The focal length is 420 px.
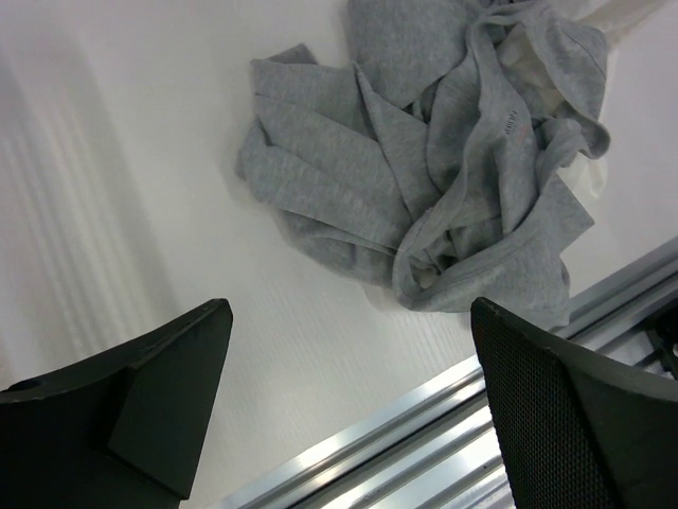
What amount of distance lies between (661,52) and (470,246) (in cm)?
33.0

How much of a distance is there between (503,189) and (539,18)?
11.8cm

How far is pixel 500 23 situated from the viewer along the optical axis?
0.922ft

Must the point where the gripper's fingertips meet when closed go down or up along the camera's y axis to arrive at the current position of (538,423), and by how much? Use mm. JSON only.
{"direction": "down", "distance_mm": 20}

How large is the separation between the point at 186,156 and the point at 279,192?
84 millimetres

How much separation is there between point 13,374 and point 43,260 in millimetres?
78

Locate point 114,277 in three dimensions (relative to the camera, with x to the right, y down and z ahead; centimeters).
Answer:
(-16.3, 1.6, 29.2)

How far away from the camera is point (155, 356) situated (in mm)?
94

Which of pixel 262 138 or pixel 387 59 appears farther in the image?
pixel 387 59

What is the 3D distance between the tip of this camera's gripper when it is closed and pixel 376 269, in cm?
16.4

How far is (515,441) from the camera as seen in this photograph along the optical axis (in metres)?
0.110

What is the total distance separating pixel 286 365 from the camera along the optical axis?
31.0 cm

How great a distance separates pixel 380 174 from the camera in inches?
11.76

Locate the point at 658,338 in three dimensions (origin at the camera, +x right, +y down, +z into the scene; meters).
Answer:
(0.285, 0.076, 0.371)

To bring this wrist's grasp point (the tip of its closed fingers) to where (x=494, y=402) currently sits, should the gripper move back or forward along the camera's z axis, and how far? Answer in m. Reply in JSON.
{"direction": "back", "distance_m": 0.024}

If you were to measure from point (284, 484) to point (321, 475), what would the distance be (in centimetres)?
2.8

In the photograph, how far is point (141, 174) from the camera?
0.995ft

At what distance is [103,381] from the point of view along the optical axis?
0.077m

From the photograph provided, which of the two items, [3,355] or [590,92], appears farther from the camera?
[590,92]

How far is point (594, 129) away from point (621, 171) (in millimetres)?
120

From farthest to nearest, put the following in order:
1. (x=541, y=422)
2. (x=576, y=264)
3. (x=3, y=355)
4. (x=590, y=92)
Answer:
(x=576, y=264)
(x=590, y=92)
(x=3, y=355)
(x=541, y=422)

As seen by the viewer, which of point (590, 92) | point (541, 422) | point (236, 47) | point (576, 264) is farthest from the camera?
point (576, 264)

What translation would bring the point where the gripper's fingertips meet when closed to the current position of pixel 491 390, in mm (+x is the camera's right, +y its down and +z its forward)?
(45, 23, -21)

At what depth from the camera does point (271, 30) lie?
0.335 metres

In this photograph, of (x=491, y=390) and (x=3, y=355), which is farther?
(x=3, y=355)

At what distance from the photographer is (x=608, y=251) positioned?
37.8 cm

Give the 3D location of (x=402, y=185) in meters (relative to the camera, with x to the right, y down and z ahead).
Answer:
(0.042, -0.051, 0.300)
